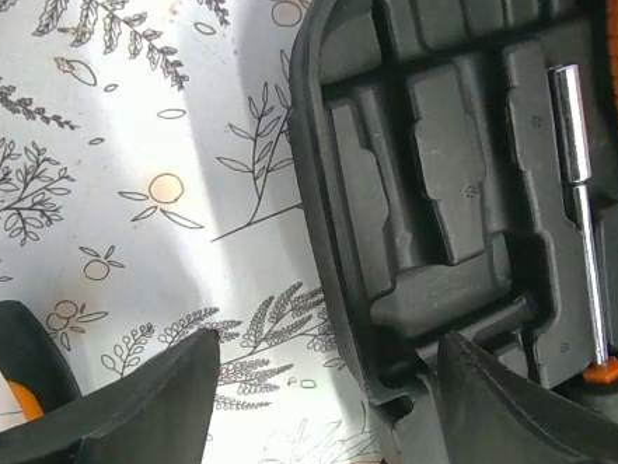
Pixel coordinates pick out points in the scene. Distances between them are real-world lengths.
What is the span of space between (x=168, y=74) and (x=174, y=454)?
0.091 m

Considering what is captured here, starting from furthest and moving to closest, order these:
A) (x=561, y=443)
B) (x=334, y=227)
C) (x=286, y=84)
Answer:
(x=286, y=84)
(x=334, y=227)
(x=561, y=443)

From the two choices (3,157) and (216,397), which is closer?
(3,157)

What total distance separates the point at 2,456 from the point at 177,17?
109 mm

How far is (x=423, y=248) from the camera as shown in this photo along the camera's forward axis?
0.487 feet

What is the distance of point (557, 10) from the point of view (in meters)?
0.160

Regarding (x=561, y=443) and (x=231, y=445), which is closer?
(x=561, y=443)

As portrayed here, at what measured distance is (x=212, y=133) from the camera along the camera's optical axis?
5.78 inches

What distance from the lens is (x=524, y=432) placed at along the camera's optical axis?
0.079 meters

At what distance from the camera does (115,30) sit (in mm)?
136

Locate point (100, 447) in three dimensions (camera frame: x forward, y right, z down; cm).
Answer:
(7.6, -2.9, 3.0)

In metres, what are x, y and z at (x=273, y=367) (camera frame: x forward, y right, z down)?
(0.163, -0.011, 0.041)

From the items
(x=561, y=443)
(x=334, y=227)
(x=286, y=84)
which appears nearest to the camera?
(x=561, y=443)

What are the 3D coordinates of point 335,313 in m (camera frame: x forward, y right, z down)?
(0.147, 0.007, 0.022)

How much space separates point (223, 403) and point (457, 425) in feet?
0.233

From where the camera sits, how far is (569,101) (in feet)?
0.496

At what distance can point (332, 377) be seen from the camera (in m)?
0.170

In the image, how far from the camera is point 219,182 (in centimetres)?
14.9

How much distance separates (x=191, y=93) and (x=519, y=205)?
9.6cm

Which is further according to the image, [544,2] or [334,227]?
[544,2]

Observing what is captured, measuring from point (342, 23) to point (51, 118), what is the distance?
7.5cm

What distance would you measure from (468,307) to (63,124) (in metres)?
0.120

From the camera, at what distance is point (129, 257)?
14.5 cm
